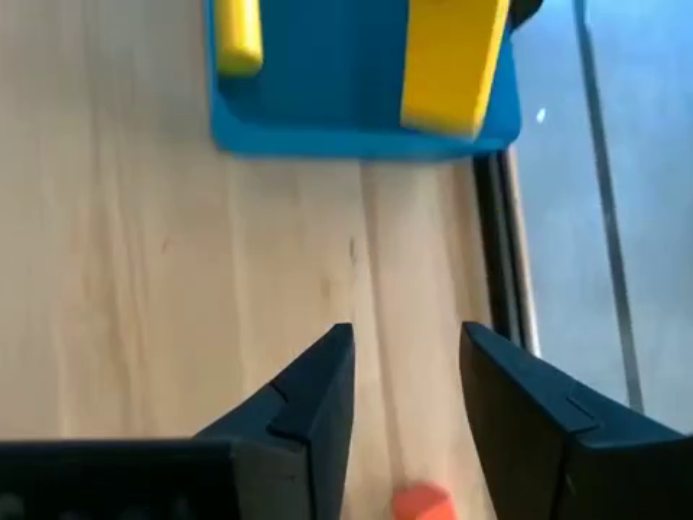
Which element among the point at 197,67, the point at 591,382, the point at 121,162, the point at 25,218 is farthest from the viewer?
the point at 591,382

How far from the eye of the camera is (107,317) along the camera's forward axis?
0.817 feet

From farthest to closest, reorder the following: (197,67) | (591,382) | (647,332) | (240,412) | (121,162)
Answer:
1. (647,332)
2. (591,382)
3. (197,67)
4. (121,162)
5. (240,412)

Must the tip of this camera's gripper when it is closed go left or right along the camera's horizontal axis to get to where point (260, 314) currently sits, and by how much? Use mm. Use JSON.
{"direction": "left", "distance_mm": 66}

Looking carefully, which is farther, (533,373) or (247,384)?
(247,384)

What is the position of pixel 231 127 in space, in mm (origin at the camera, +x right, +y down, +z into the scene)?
(-58, -67, 241)

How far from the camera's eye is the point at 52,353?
0.238 meters

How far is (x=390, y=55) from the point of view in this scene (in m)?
0.334

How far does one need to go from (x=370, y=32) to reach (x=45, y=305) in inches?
10.42

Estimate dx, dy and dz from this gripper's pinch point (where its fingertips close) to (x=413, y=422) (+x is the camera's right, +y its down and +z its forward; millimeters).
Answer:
(30, 91, 206)

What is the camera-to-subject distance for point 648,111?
1863 mm

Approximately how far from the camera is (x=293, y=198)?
0.974 ft

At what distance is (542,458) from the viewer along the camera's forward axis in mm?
64

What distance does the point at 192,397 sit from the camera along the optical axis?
0.261 meters

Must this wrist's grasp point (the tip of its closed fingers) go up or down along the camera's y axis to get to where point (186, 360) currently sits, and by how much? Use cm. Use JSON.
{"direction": "down", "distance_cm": 3.7}

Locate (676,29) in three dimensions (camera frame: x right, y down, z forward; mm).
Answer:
(1473, -1029, 2009)

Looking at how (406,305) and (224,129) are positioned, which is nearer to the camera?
(224,129)

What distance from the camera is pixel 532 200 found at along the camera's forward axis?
1556 mm

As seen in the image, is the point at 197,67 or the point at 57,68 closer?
the point at 57,68

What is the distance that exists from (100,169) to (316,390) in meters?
0.233

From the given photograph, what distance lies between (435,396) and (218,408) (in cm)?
14.6

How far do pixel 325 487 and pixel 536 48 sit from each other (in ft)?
6.188

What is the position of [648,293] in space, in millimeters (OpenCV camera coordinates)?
(1168, 131, 1749)

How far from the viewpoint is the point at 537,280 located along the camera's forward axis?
1.528 m

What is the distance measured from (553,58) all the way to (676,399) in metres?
1.390

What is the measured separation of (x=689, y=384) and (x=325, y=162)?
2.110 metres

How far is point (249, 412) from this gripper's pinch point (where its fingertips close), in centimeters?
5.1
